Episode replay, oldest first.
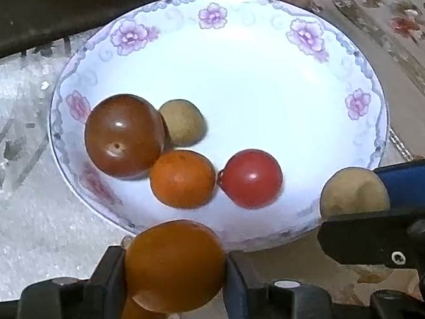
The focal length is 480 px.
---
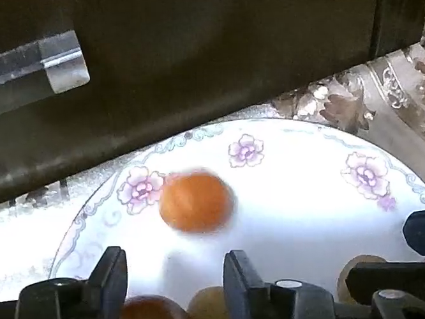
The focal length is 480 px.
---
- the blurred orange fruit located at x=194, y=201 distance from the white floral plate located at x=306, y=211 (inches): 2.3
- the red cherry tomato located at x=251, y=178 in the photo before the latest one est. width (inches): 1.1
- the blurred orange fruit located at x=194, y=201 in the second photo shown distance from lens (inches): 8.7
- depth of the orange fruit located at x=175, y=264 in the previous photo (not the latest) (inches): 5.4
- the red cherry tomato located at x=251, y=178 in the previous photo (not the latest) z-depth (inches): 8.7
